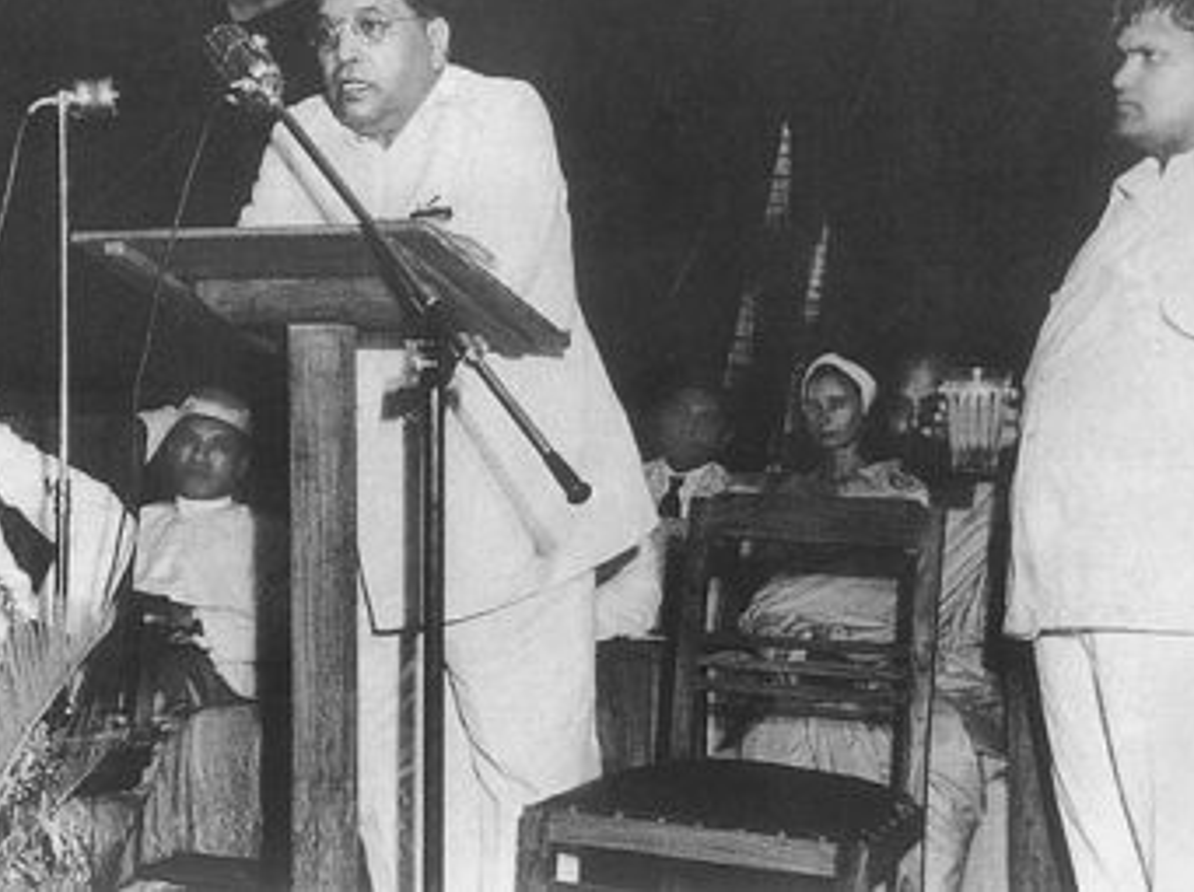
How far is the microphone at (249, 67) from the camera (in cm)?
222.3
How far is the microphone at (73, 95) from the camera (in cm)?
305.6
